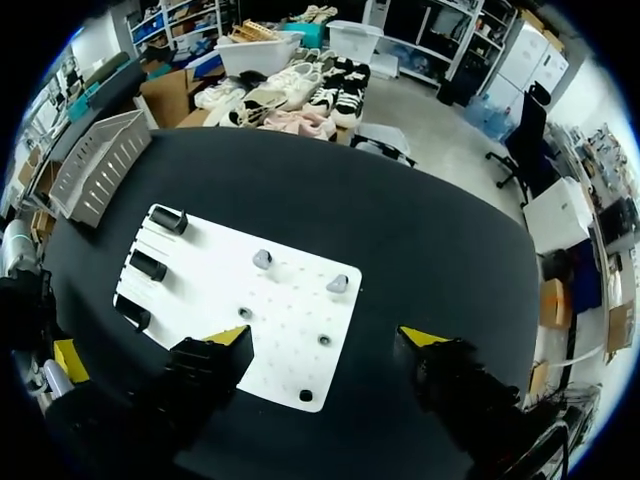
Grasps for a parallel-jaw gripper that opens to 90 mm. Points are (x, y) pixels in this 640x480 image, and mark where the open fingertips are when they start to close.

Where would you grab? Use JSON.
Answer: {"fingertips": [[324, 274], [348, 302]]}

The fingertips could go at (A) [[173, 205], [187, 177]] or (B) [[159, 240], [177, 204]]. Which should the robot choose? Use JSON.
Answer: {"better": "B", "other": "misses"}

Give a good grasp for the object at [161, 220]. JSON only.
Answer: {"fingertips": [[165, 239], [179, 208]]}

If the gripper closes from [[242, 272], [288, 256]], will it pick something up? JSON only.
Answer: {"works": true}

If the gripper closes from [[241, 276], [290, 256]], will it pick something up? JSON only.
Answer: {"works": true}

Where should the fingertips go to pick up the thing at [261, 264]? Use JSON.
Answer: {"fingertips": [[251, 277], [281, 254]]}

